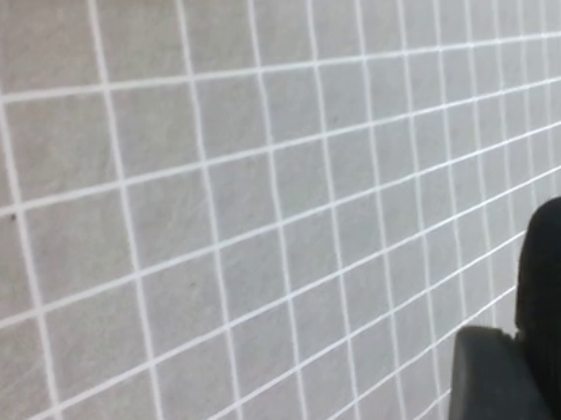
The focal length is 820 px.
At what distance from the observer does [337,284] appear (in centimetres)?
46.4

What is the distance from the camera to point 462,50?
0.586 m

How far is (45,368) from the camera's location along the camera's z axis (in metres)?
0.316

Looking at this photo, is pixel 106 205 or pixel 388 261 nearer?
pixel 106 205

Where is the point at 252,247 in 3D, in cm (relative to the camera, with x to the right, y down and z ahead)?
(-1.4, 1.9, 40.8)

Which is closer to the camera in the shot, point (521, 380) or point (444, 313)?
point (521, 380)

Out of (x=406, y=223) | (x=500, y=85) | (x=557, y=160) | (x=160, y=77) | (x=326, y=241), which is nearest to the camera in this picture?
(x=160, y=77)

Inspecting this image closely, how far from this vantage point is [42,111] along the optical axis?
31.7cm

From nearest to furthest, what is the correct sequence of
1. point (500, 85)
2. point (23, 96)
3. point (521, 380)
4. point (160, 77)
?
point (521, 380) < point (23, 96) < point (160, 77) < point (500, 85)

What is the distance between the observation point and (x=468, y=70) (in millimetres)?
594

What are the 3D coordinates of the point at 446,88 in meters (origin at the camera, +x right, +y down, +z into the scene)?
(0.116, -0.085, 0.567)

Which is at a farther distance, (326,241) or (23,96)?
(326,241)

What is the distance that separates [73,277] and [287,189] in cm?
13.9

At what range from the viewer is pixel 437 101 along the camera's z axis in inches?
21.93

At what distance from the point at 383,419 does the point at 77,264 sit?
24.7cm

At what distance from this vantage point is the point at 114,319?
34.1 cm

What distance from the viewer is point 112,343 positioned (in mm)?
341

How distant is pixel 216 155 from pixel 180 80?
40mm

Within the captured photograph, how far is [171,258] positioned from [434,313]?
9.63 inches

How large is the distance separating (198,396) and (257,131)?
132mm

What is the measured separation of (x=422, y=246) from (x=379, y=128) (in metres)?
0.090

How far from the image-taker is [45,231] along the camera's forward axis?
0.317 metres

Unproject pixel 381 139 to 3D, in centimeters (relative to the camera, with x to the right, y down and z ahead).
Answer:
(6.2, -4.3, 50.2)
